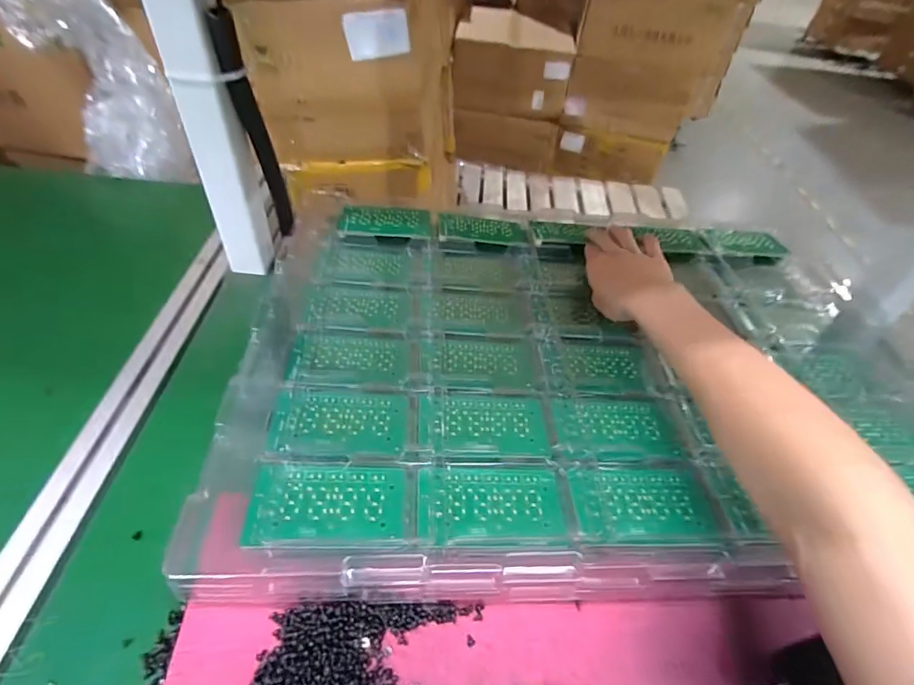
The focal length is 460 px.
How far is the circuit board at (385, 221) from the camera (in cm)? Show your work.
Opposite edges: (339, 219), (431, 224)
Physical size ≈ 11.4 cm
Size in the image = √((431 - 339)² + (224 - 219)²) = 92 px
Depth = focal length · physical size / size in the image = 460 · 11.4 / 92 = 57.0 cm
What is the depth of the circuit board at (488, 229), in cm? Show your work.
Opposite edges: (437, 225), (526, 233)
Physical size ≈ 11.3 cm
Size in the image = √((526 - 437)² + (233 - 225)²) = 89 px
Depth = focal length · physical size / size in the image = 460 · 11.3 / 89 = 58.4 cm
